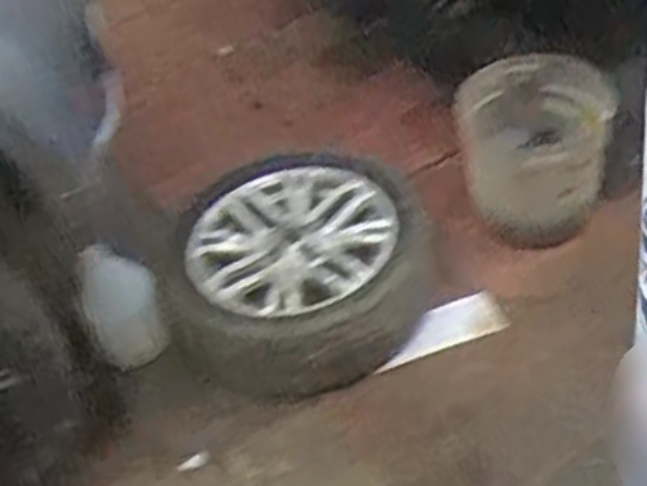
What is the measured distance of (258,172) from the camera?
204.1 cm

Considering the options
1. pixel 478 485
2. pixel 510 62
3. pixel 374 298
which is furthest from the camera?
pixel 510 62

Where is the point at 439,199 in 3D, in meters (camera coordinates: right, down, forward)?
(0.245, -0.091, 1.989)

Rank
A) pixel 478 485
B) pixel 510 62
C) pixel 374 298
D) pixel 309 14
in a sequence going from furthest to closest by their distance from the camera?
pixel 309 14 > pixel 510 62 > pixel 374 298 > pixel 478 485

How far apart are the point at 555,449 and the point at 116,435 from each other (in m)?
0.78

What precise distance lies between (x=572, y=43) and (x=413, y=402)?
0.83m

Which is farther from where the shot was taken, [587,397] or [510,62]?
[510,62]

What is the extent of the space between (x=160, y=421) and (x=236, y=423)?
13.5 centimetres

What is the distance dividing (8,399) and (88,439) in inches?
7.94

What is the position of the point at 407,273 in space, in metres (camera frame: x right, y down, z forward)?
(0.166, 0.061, 1.853)

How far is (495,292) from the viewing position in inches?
77.48

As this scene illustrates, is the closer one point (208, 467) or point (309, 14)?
point (208, 467)

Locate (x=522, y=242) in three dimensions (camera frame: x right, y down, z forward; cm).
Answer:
(42.1, -0.2, 197.8)

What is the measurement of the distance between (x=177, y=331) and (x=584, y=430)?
2.497 feet

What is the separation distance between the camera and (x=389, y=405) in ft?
5.85

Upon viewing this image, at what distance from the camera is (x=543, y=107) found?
199.2cm

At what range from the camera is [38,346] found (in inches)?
68.95

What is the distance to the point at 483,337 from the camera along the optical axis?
1863mm

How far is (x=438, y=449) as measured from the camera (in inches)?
66.66

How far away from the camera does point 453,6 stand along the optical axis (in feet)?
6.79

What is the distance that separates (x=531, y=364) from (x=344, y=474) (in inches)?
15.54

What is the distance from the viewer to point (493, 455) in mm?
1643
